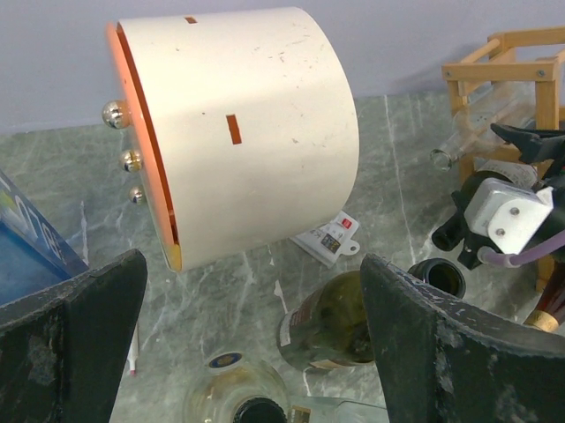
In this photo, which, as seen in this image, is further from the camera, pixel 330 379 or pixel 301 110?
pixel 330 379

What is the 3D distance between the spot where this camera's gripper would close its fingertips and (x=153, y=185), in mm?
150

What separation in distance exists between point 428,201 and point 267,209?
361mm

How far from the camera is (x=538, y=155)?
321 millimetres

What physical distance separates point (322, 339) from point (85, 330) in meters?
0.232

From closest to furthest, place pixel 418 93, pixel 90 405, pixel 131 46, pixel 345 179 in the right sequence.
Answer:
pixel 90 405, pixel 131 46, pixel 345 179, pixel 418 93

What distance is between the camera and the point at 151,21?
0.305 metres

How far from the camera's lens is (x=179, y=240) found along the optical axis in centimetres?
29.5

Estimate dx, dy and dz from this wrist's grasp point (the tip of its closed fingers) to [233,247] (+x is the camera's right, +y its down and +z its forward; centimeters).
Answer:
(-3.2, 1.4, 19.4)

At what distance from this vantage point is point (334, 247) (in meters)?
0.520

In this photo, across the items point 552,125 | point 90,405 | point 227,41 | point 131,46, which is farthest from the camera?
point 552,125

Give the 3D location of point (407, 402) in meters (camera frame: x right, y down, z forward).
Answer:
(0.033, 0.050, 0.101)

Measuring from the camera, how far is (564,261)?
0.341m

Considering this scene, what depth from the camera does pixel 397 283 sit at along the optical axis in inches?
4.36

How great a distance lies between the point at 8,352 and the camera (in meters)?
0.067

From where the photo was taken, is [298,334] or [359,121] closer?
[298,334]

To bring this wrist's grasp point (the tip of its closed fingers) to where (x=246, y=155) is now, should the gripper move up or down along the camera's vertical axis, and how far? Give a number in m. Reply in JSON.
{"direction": "up", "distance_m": 0.061}

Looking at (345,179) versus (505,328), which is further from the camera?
(345,179)

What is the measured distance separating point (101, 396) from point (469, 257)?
35.4 cm

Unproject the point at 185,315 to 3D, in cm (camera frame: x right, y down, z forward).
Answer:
(-11.5, 12.3, 44.8)

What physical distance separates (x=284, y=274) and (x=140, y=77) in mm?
307

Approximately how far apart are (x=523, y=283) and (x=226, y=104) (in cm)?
51.9

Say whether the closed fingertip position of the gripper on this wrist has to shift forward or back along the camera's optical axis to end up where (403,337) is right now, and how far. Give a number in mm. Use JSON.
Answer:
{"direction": "back", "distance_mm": 45}

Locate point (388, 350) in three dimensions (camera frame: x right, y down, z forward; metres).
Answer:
(0.032, 0.042, 0.115)

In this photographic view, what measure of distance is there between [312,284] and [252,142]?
0.263 m

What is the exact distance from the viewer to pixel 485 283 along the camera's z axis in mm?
551

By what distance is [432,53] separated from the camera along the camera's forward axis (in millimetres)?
614
